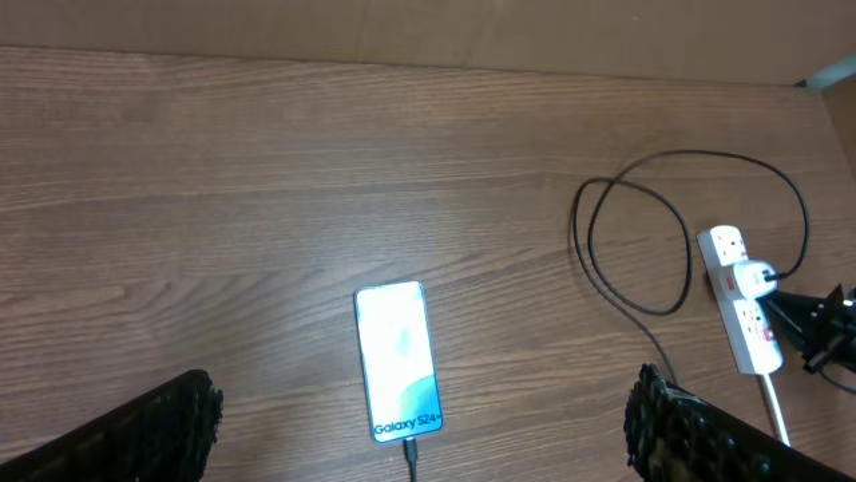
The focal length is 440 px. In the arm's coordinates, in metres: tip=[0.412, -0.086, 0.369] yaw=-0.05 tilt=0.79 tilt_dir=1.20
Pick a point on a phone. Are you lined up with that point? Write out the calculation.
Phone: at (403, 388)
Spot straight below the gripper: (312, 373)
Error right in the picture ≈ 0.095 m
Error up in the picture ≈ -0.013 m
Picture right, in the arm's axes = (cos(yaw), sin(yaw)) = (cos(-0.05), sin(-0.05)) = (0.999, -0.050)
Picture up, in the arm's axes = (-sin(yaw), cos(yaw)) = (0.050, 0.999)
Move = error right × picture right + error up × picture up = 0.095 × (0.999, -0.050) + (-0.013) × (0.050, 0.999) = (0.094, -0.018) m
New position = tip + move = (0.412, -0.086) + (0.094, -0.018) = (0.506, -0.104) m
Distance to move = √(0.094² + (-0.018)²) = 0.096 m
Lined up (within 0.02 m)? 0.096 ≥ 0.02, so no
